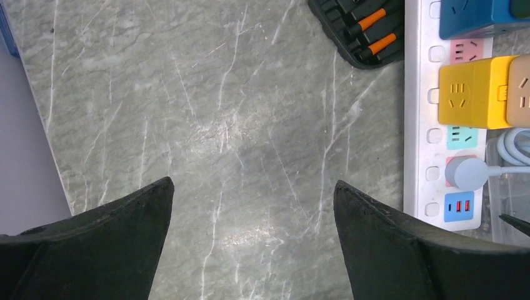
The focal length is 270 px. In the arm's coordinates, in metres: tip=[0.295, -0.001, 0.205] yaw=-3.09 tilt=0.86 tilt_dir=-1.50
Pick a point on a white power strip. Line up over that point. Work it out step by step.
White power strip: pixel (431, 197)
Spot straight below the gripper: (263, 160)
Error right in the picture: about 0.189 m
Error up in the picture: about -0.037 m
Picture right, in the arm's axes = (cos(yaw), sin(yaw)) = (cos(-3.09), sin(-3.09)) = (-0.999, -0.052)
Picture up, in the arm's axes = (-sin(yaw), cos(yaw)) = (0.052, -0.999)
Move = error right * picture right + error up * picture up = 0.189 * (-0.999, -0.052) + (-0.037) * (0.052, -0.999) = (-0.191, 0.027) m
New position = tip + move = (0.295, -0.001) + (-0.191, 0.027) = (0.104, 0.026) m
Length of the move = sqrt((-0.191)^2 + 0.027^2) = 0.193 m
Already lined up (within 0.02 m)? 0.193 >= 0.02, so no
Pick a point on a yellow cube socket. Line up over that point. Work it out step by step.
Yellow cube socket: pixel (474, 80)
Spot straight below the gripper: (263, 160)
Error right in the picture: about 0.186 m
Error up in the picture: about 0.077 m
Picture right, in the arm's axes = (cos(yaw), sin(yaw)) = (cos(-3.09), sin(-3.09)) = (-0.999, -0.052)
Picture up, in the arm's axes = (-sin(yaw), cos(yaw)) = (0.052, -0.999)
Move = error right * picture right + error up * picture up = 0.186 * (-0.999, -0.052) + 0.077 * (0.052, -0.999) = (-0.182, -0.087) m
New position = tip + move = (0.295, -0.001) + (-0.182, -0.087) = (0.113, -0.088) m
Length of the move = sqrt((-0.182)^2 + (-0.087)^2) = 0.202 m
Already lined up (within 0.02 m)? 0.202 >= 0.02, so no
